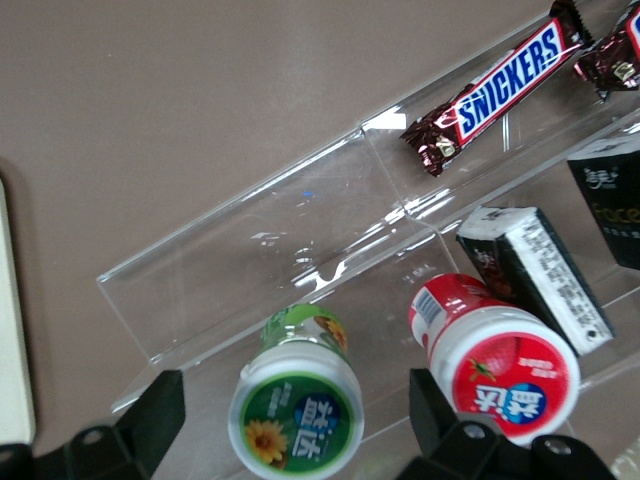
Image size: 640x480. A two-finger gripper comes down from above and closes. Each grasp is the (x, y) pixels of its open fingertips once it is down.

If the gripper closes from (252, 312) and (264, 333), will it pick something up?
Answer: No

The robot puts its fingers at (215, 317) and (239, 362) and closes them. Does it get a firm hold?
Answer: Yes

